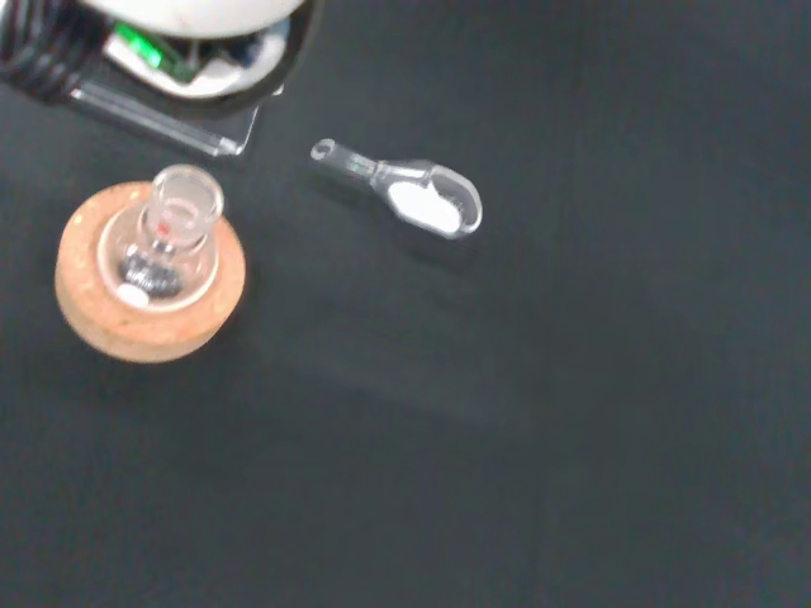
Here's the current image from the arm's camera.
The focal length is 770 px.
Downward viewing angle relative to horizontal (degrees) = 56°
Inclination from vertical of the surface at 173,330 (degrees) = 86°
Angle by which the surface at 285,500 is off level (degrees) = 0°
